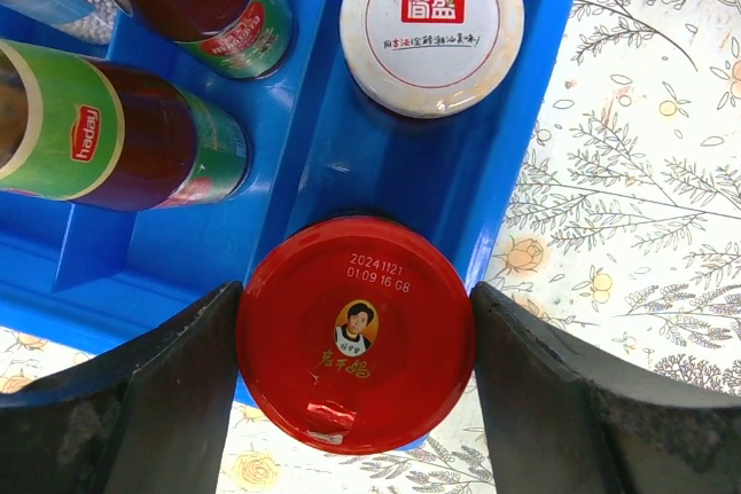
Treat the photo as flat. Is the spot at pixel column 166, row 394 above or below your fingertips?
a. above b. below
b. below
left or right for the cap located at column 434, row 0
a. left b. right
b. right
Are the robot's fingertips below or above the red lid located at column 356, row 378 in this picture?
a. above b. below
a. above
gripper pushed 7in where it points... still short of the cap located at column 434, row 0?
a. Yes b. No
b. No
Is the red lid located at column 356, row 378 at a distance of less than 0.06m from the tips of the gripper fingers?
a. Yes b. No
a. Yes
